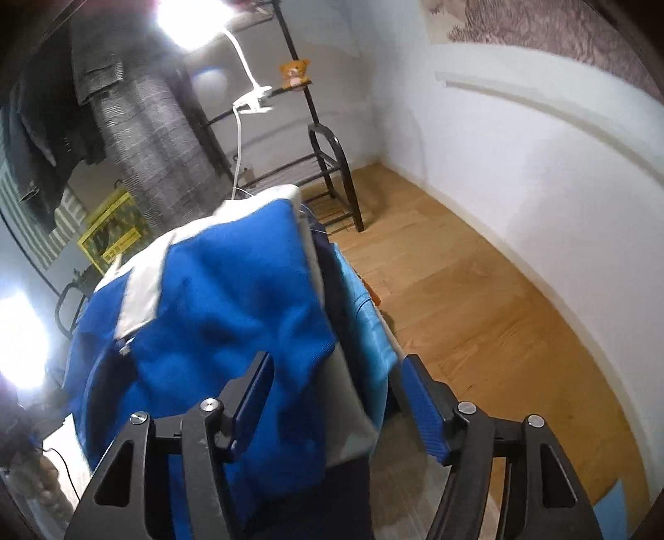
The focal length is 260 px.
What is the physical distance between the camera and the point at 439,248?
76.7 centimetres

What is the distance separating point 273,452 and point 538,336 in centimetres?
66.8

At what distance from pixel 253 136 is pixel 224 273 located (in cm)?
118.1

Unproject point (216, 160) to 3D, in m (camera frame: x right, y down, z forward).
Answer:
(-0.367, -0.399, 0.675)

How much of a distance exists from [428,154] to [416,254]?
0.46 meters

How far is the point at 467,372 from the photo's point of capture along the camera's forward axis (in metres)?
0.50

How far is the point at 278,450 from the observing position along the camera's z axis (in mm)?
107

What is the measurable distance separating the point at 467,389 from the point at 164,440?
0.57m

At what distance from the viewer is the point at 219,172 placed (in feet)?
2.27

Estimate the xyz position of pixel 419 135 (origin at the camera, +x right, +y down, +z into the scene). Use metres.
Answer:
(0.354, -0.623, 0.869)

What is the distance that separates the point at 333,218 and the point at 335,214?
0.02 metres

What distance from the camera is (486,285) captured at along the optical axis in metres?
0.63

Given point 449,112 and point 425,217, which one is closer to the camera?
point 449,112

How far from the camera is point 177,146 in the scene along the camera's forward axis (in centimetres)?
53.1

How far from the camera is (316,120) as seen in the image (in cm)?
76.5

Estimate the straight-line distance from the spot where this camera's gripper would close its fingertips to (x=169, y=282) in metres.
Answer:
0.15

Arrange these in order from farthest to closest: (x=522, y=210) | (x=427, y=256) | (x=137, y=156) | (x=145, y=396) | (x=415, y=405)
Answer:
(x=427, y=256) > (x=522, y=210) > (x=137, y=156) > (x=145, y=396) > (x=415, y=405)

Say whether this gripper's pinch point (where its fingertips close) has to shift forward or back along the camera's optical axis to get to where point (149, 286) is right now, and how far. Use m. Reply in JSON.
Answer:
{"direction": "forward", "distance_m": 0.061}

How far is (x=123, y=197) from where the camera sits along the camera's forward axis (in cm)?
61.3

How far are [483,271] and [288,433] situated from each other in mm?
729

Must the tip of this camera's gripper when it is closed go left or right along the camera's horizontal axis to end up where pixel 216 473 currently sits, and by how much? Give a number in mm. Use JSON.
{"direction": "left", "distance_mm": 30}

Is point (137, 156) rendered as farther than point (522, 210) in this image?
No

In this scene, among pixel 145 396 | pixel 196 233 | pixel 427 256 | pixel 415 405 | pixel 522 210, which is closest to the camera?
pixel 415 405

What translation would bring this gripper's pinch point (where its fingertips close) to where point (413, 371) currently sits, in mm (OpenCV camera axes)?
(31, -3, -33)

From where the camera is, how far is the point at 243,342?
141 millimetres

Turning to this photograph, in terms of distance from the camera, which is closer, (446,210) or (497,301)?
(497,301)

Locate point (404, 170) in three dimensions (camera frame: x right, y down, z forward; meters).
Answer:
(0.346, -0.566, 1.107)
